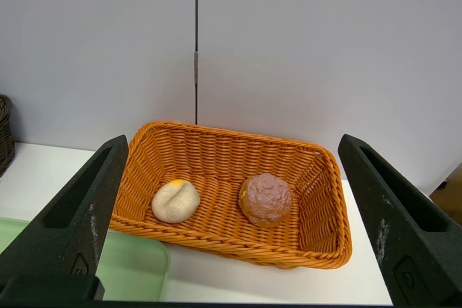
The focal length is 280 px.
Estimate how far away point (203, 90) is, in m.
0.403
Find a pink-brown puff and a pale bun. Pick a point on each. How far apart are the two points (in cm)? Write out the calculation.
Pink-brown puff: pixel (265, 198), depth ≈ 36.7 cm
Pale bun: pixel (175, 201), depth ≈ 37.9 cm
Offset across the image ≈ 12.1 cm
Depth offset = 37.9 - 36.7 = 1.2 cm
Total distance = √(offset across the image² + depth offset²) = √(12.1² + 1.2²) = 12.2 cm
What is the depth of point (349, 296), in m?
0.355
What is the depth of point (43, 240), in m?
0.066
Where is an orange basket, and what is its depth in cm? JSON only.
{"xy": [231, 252], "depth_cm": 29.7}
